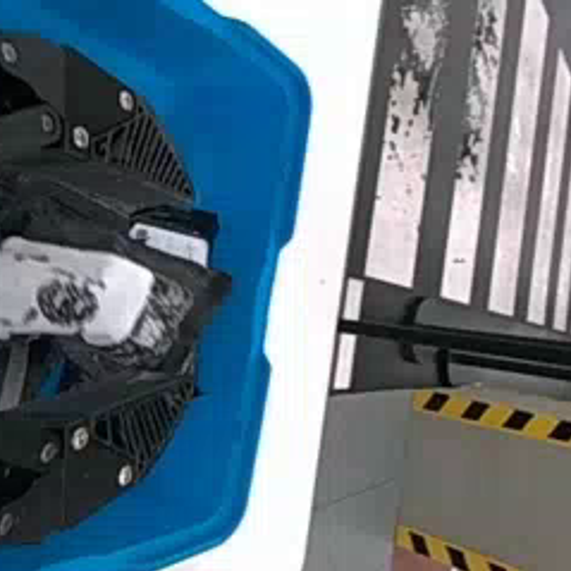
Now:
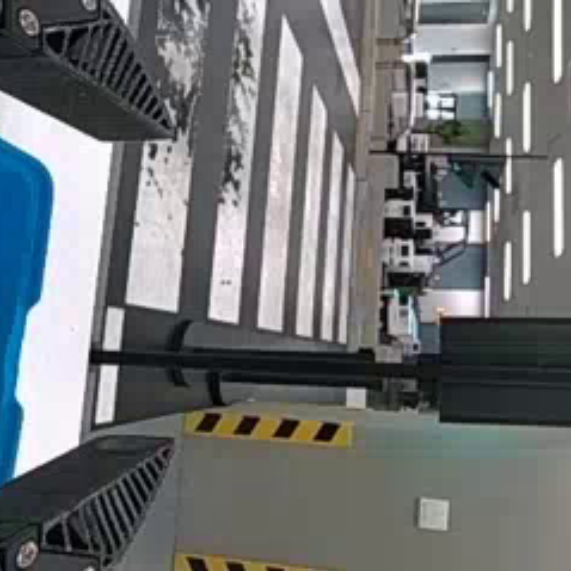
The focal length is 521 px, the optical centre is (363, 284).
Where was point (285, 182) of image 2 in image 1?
[524, 157]
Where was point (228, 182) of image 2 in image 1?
[465, 157]
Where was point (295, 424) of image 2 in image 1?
[528, 416]
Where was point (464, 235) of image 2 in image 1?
out of view
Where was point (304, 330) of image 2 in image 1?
[536, 317]
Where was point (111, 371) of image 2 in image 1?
[349, 340]
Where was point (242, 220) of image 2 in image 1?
[478, 197]
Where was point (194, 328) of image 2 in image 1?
[427, 305]
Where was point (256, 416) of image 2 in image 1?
[486, 403]
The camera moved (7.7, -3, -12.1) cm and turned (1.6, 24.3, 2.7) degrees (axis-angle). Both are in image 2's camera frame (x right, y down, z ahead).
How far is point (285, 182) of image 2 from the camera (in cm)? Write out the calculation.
Same point in image 1: (524, 157)
Lens distortion: small
Without the rotation = (524, 157) rotated by (-1.6, -24.3, -2.7) degrees = (292, 175)
Parallax in x = 292 - 285 = 7 px, too small to triangulate
Estimated depth ~ 385.8 cm
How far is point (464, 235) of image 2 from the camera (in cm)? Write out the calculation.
Same point in image 1: out of view, so can't triangulate
Estimated depth ~ 808.5 cm
